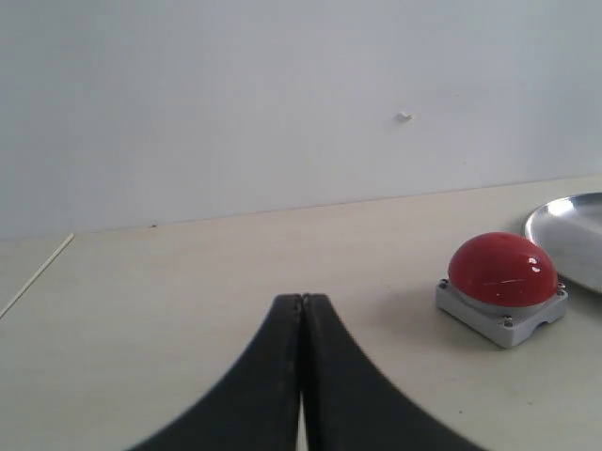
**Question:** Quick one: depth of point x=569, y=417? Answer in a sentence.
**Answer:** The estimated depth of point x=569, y=417 from the camera is 33.4 cm.

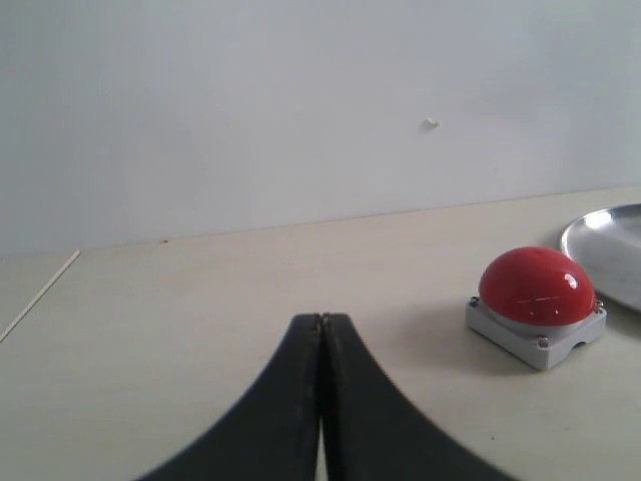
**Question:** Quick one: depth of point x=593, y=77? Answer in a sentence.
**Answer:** The estimated depth of point x=593, y=77 from the camera is 62.4 cm.

